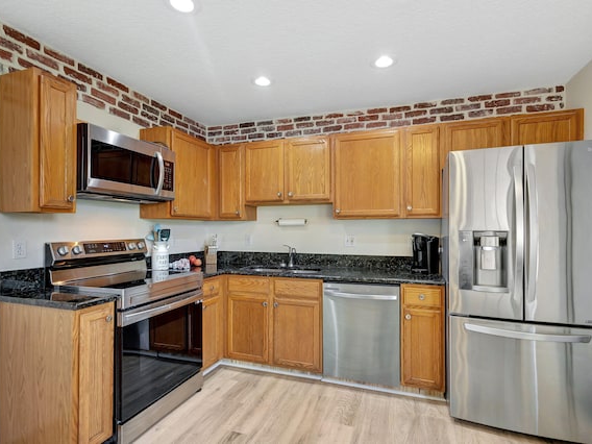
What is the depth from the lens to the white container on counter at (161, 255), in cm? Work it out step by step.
Edge pixels: (159, 241), (159, 270)
Physical size parallel to the image plane ≈ 25.7 cm
Apparent size = 270 - 241 = 29 px
Focal length ≈ 320 px
Depth = focal length × physical size / apparent size = 320 × 25.7 / 29 = 283.6 cm
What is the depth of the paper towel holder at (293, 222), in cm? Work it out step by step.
Edge pixels: (276, 222), (307, 222)
Physical size parallel to the image plane ≈ 33.2 cm
Apparent size = 307 - 276 = 31 px
Depth = focal length × physical size / apparent size = 320 × 33.2 / 31 = 342.7 cm
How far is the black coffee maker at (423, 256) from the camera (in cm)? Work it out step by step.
Edge pixels: (425, 234), (425, 273)
Physical size parallel to the image plane ≈ 34.2 cm
Apparent size = 273 - 234 = 39 px
Depth = focal length × physical size / apparent size = 320 × 34.2 / 39 = 280.6 cm
